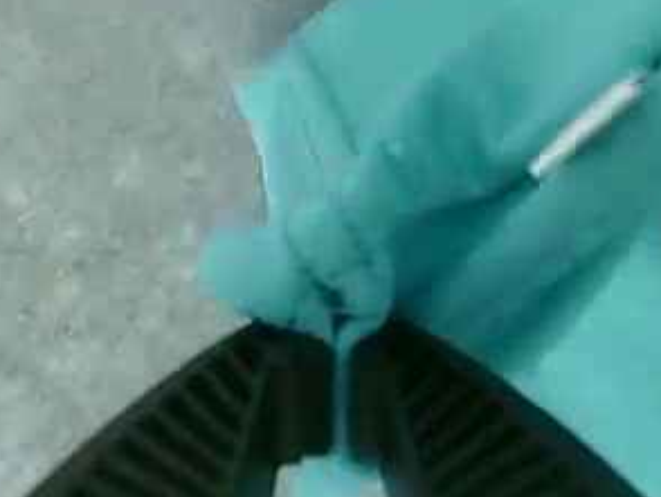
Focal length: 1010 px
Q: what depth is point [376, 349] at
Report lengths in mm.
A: 124 millimeters from the camera.
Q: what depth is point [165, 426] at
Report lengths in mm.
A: 108 millimeters from the camera.
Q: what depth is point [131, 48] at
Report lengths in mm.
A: 237 millimeters from the camera.
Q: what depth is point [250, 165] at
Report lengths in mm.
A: 233 millimeters from the camera.
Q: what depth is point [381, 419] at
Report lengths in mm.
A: 117 millimeters from the camera.
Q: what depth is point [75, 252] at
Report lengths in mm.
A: 252 millimeters from the camera.
